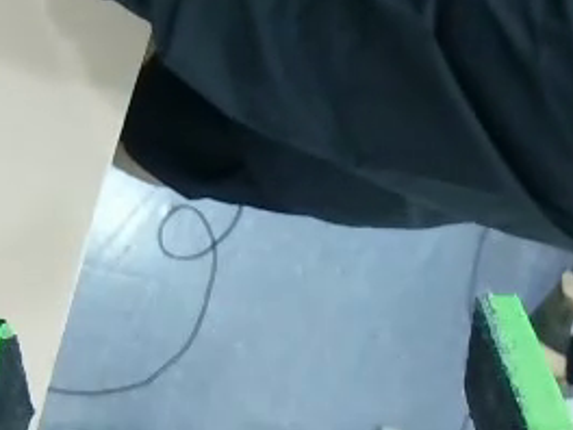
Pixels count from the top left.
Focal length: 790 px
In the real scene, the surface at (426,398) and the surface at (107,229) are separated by 1022 mm, point to point.
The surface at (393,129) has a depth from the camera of 363 mm.
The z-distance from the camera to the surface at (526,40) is 324 mm.
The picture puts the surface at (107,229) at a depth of 1503 mm.
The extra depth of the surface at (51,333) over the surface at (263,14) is 192 mm.
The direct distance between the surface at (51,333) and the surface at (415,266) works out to 1521 mm.
